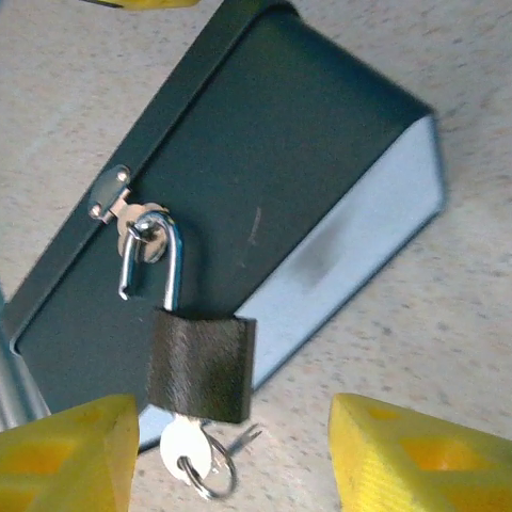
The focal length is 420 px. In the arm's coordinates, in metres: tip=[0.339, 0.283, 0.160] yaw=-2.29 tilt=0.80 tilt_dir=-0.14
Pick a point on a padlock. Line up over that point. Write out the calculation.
Padlock: pixel (202, 368)
Spot straight below the gripper: (369, 369)
Offset right in the picture ≈ -0.016 m
Offset up in the picture ≈ 0.010 m
Picture right, in the arm's axes = (cos(yaw), sin(yaw)) = (cos(-2.29), sin(-2.29)) = (-0.659, -0.752)
Picture up, in the arm's axes = (-sin(yaw), cos(yaw)) = (0.752, -0.659)
Move = offset right × picture right + offset up × picture up = -0.016 × (-0.659, -0.752) + 0.010 × (0.752, -0.659) = (0.018, 0.005) m
New position = tip + move = (0.339, 0.283) + (0.018, 0.005) = (0.357, 0.288) m
Length of the move = √(0.018² + 0.005²) = 0.019 m
Lined up before moving (within 0.02 m)? 0.019 < 0.02, so yes
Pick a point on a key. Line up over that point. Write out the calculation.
Key: pixel (180, 448)
Spot straight below the gripper: (369, 369)
Offset right in the picture ≈ -0.029 m
Offset up in the picture ≈ -0.014 m
Picture right, in the arm's axes = (cos(yaw), sin(yaw)) = (cos(-2.29), sin(-2.29)) = (-0.659, -0.752)
Picture up, in the arm's axes = (-sin(yaw), cos(yaw)) = (0.752, -0.659)
Move = offset right × picture right + offset up × picture up = -0.029 × (-0.659, -0.752) + (-0.014) × (0.752, -0.659) = (0.009, 0.031) m
New position = tip + move = (0.339, 0.283) + (0.009, 0.031) = (0.348, 0.314) m
Length of the move = √(0.009² + 0.031²) = 0.032 m
Lined up before moving (within 0.02 m)? 0.032 ≥ 0.02, so no
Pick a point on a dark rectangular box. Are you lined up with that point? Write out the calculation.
Dark rectangular box: pixel (310, 150)
Spot straight below the gripper: (369, 369)
Offset right in the picture ≈ 0.013 m, after correcting for the viewing angle (in raw pixels, the point is left of the landing spot)
Offset up in the picture ≈ 0.069 m
Picture right, in the arm's axes = (cos(yaw), sin(yaw)) = (cos(-2.29), sin(-2.29)) = (-0.659, -0.752)
Picture up, in the arm's axes = (-sin(yaw), cos(yaw)) = (0.752, -0.659)
Move = offset right × picture right + offset up × picture up = 0.013 × (-0.659, -0.752) + 0.069 × (0.752, -0.659) = (0.043, -0.055) m
New position = tip + move = (0.339, 0.283) + (0.043, -0.055) = (0.382, 0.228) m
Length of the move = √(0.043² + (-0.055)²) = 0.070 m
Lined up (within 0.02 m)? 0.070 ≥ 0.02, so no
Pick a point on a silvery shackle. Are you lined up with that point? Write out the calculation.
Silvery shackle: pixel (173, 262)
Spot straight below the gripper: (369, 369)
Offset right in the picture ≈ -0.028 m
Offset up in the picture ≈ 0.039 m
Picture right, in the arm's axes = (cos(yaw), sin(yaw)) = (cos(-2.29), sin(-2.29)) = (-0.659, -0.752)
Picture up, in the arm's axes = (-sin(yaw), cos(yaw)) = (0.752, -0.659)
Move = offset right × picture right + offset up × picture up = -0.028 × (-0.659, -0.752) + 0.039 × (0.752, -0.659) = (0.048, -0.005) m
New position = tip + move = (0.339, 0.283) + (0.048, -0.005) = (0.387, 0.278) m
Length of the move = √(0.048² + (-0.005)²) = 0.048 m
Lined up (within 0.02 m)? 0.048 ≥ 0.02, so no
